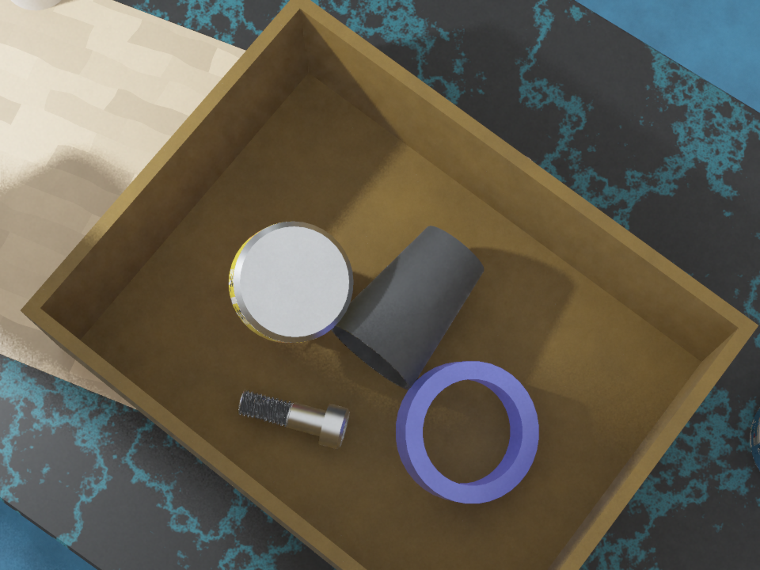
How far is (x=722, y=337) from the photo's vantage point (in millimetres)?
996

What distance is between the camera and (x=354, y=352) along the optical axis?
3.504 ft

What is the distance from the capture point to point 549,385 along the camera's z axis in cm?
106.8

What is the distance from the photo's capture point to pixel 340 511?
1.045 m

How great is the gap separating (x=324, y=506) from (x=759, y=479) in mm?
324

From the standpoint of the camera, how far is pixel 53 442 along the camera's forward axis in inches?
41.92

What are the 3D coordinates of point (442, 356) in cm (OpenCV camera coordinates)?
(4.7, 5.4, 107.4)

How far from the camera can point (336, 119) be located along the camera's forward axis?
112.2 centimetres

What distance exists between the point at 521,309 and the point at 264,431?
0.216 m

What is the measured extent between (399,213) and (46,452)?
0.323 m

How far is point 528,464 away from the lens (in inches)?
40.32

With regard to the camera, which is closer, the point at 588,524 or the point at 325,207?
the point at 588,524

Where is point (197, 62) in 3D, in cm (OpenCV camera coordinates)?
(-14.6, -17.8, 113.8)

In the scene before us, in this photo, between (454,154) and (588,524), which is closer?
(588,524)

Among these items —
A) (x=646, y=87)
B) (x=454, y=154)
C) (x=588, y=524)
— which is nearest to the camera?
(x=588, y=524)

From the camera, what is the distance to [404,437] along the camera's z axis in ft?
3.290

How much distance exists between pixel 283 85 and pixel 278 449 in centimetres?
28.0
